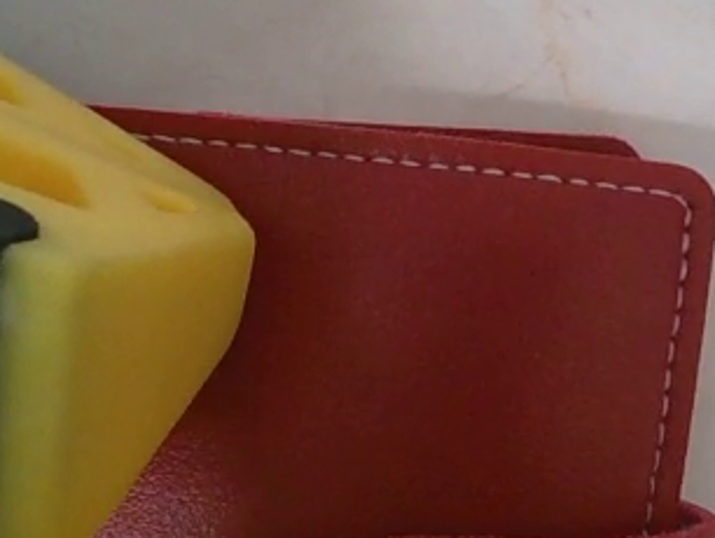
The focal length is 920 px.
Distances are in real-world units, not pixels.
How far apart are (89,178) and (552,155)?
46 mm

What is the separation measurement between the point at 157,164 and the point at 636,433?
56mm

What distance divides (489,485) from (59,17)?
2.96 inches

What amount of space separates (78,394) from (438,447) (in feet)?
0.142

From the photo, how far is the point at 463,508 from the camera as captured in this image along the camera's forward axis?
0.097m

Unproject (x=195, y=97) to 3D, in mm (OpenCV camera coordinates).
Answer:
(-19, -21, 113)

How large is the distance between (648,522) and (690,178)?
0.122 ft

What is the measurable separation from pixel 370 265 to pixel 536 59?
0.033 m

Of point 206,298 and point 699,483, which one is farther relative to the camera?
point 699,483

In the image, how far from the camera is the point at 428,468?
97 mm

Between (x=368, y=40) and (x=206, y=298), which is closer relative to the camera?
(x=206, y=298)

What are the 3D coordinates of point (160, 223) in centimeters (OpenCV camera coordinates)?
(-1.6, -0.4, 7.7)

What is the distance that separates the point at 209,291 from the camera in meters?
0.086

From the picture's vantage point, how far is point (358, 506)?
9.8 cm

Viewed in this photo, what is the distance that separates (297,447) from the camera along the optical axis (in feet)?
0.323

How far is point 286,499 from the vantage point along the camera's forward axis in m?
0.099

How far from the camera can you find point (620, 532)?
0.096 m

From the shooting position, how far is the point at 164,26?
4.45 inches

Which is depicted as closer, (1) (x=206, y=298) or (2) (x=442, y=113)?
(1) (x=206, y=298)

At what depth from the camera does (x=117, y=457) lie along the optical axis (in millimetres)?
78

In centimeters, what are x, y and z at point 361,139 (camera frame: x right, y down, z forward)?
(0.1, -1.4, 9.7)
